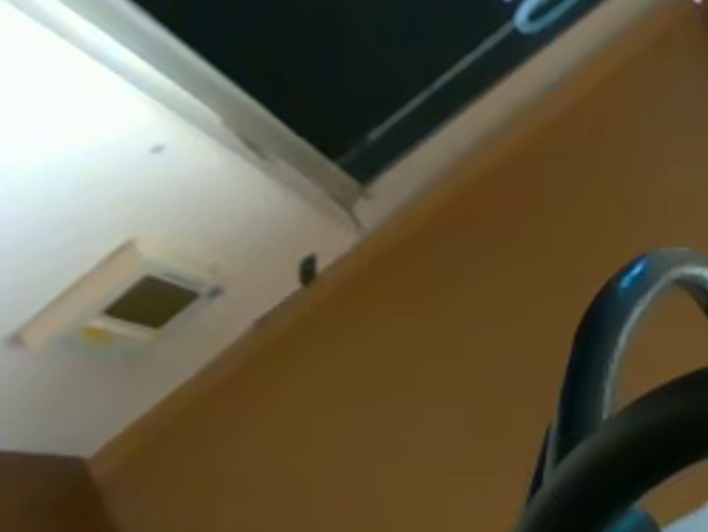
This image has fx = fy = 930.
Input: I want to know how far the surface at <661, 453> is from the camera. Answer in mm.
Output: I'd say 74 mm.
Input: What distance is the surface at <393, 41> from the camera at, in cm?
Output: About 81.6 cm.
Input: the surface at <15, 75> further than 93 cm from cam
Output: No
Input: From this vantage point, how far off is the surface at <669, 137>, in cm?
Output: 86.6 cm or so.
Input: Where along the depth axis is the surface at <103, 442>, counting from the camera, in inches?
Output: It's roughly 40.4 in from the lens.
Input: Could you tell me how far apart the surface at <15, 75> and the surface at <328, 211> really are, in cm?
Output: approx 35.8 cm
